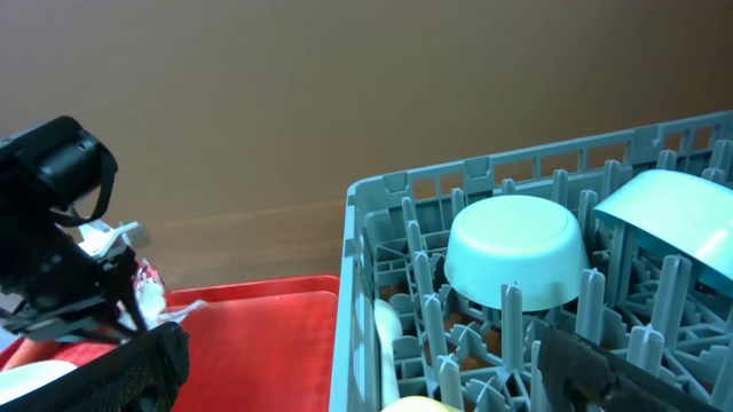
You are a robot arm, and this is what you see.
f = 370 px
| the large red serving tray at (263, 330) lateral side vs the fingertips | left |
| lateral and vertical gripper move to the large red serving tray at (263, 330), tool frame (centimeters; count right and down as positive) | -10.4, 20.7 |
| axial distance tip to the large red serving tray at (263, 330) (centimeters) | 22.3 |
